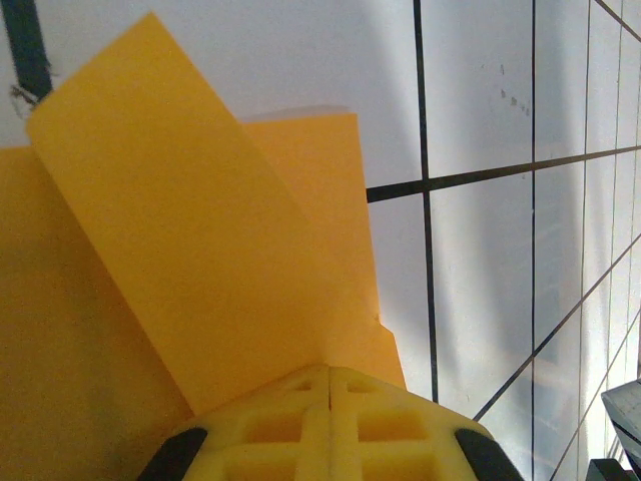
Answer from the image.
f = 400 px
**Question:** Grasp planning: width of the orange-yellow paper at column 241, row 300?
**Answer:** 3.6 cm.

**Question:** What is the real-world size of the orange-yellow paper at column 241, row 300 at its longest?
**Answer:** 6.5 cm.

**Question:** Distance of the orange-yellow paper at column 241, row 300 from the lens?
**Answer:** 7.5 cm.

